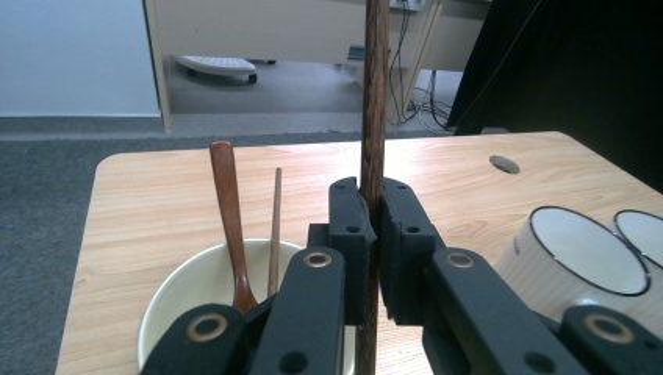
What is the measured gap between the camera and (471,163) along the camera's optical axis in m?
0.517

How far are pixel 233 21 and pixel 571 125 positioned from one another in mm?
1412

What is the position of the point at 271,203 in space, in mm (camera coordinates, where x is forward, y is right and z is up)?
(367, -66, -18)

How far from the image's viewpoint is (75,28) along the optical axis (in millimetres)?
1110

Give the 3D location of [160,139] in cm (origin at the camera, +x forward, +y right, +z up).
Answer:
(138.9, -70.8, 19.5)

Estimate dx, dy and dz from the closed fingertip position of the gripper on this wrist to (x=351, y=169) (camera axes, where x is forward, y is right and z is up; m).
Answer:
(0.330, 0.015, 0.030)

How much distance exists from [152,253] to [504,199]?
424 millimetres

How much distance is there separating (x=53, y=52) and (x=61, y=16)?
0.129 meters

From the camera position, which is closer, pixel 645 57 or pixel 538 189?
pixel 538 189

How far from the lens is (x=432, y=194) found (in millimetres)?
435

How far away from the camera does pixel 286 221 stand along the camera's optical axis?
352 millimetres

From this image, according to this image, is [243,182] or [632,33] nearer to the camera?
[243,182]

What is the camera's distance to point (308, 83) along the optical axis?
206.8 cm

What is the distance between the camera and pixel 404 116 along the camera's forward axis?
73.71 inches

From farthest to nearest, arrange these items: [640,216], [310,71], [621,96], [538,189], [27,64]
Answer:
[310,71], [621,96], [27,64], [538,189], [640,216]

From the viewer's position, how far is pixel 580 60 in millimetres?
1335

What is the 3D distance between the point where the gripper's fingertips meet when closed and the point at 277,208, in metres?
0.150

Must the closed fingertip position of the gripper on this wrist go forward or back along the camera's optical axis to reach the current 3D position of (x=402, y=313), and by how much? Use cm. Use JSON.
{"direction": "back", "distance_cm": 3.2}

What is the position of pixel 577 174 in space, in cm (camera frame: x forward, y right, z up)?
(55.4, 40.3, 2.1)

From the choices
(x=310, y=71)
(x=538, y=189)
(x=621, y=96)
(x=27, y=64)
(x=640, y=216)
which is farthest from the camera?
(x=310, y=71)

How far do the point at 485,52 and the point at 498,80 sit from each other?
0.428 feet

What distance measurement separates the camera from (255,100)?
1776mm

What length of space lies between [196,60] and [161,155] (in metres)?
1.589

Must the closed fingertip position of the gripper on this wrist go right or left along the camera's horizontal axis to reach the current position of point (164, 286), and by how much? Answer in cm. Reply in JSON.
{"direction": "left", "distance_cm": 10.7}

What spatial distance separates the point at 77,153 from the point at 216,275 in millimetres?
1343

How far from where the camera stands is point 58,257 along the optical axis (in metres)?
0.921

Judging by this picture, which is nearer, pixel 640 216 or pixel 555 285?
pixel 555 285
